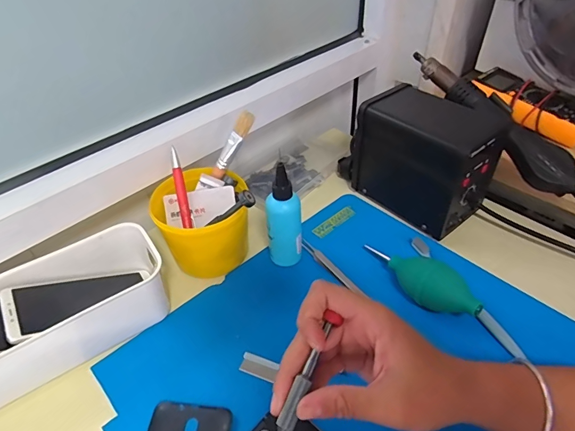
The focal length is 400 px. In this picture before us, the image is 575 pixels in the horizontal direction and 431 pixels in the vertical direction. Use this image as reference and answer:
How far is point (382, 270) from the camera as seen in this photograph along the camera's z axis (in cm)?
47.4

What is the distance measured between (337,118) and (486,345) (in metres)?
0.455

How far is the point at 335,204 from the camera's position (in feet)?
1.904

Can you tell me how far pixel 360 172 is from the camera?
55.0 cm

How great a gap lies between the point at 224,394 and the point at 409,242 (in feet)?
0.926

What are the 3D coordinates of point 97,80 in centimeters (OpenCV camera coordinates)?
(-35.5, -25.2, 74.2)

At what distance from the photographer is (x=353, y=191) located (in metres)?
0.585

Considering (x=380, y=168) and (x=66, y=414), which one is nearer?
(x=66, y=414)

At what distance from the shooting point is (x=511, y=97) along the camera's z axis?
60.6 centimetres

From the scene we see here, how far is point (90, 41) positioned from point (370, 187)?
57.0 centimetres

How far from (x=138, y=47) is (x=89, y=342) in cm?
57.0

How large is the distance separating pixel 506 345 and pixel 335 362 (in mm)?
202

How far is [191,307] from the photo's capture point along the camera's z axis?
0.451 meters

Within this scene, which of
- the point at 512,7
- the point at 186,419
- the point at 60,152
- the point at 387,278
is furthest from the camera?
the point at 60,152

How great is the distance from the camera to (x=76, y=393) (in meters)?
0.378

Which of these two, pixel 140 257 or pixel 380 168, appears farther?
pixel 380 168

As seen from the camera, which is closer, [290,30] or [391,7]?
[391,7]

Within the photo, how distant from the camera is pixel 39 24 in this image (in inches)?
26.70

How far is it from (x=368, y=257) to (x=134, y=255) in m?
0.280

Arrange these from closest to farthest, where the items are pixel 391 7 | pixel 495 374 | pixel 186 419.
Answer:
pixel 495 374
pixel 186 419
pixel 391 7

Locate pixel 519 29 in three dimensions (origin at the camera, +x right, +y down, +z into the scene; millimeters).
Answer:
(346, -278, 597)

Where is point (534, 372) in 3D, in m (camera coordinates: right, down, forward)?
(0.187, 0.119, 0.303)

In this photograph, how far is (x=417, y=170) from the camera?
0.475 m
